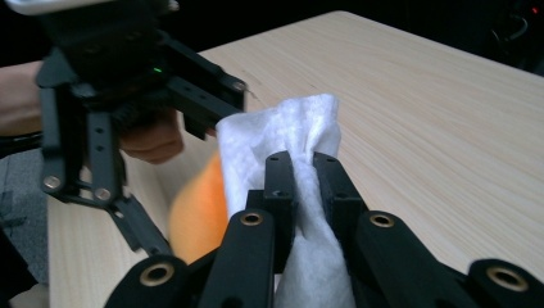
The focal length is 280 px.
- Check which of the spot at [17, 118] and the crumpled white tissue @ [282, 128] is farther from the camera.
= spot at [17, 118]
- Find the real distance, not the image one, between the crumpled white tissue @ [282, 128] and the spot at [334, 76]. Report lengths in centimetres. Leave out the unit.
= 32.1
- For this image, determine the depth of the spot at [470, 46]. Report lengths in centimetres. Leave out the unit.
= 139.7
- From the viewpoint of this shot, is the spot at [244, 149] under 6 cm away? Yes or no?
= No.
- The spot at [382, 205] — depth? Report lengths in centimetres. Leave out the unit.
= 24.8
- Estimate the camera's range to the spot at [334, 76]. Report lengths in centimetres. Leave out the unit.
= 41.8
